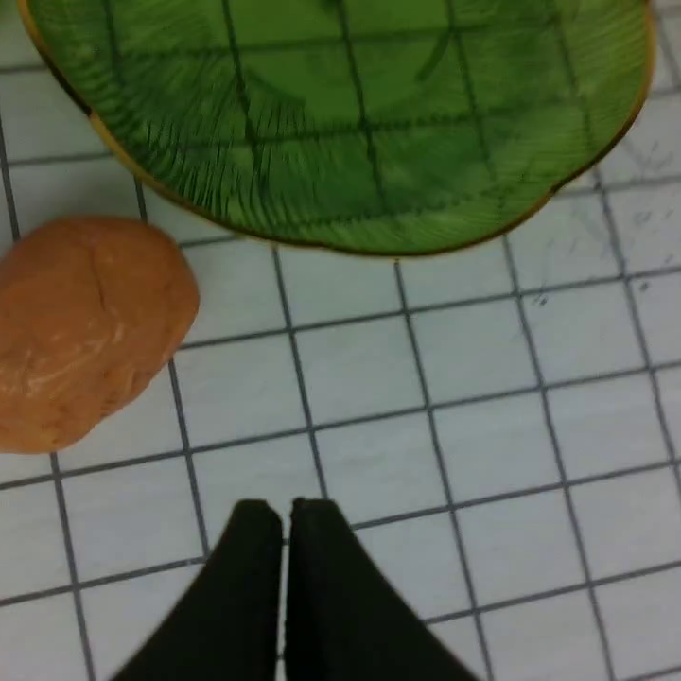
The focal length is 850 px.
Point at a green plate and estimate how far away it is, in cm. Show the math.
Location: (357, 126)
Edge pixels: (97, 128), (626, 128)
Size in pixels = 626 - 97 = 529 px
Real size ~ 20.1 cm
Depth = focal length * real size / size in pixels = 850 * 20.1 / 529 = 32.3 cm
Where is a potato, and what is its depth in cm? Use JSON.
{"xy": [66, 327], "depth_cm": 25.4}
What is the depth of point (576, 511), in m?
0.336
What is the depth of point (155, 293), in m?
0.271
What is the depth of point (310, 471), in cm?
31.9
